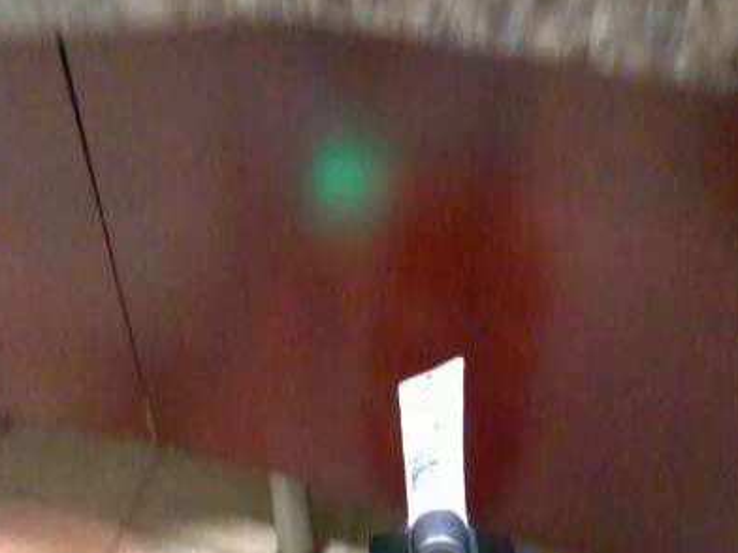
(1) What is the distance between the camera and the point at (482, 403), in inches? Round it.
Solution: 20 inches.
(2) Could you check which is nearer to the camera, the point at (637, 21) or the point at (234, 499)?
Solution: The point at (637, 21).
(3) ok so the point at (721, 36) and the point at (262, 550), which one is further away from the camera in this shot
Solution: The point at (262, 550).
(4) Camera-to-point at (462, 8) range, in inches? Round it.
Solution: 14 inches.
